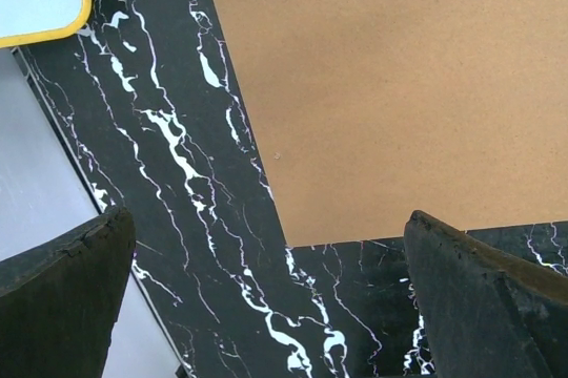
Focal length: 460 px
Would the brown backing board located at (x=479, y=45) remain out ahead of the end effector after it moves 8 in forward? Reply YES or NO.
NO
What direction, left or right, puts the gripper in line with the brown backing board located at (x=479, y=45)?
Right for the brown backing board located at (x=479, y=45).
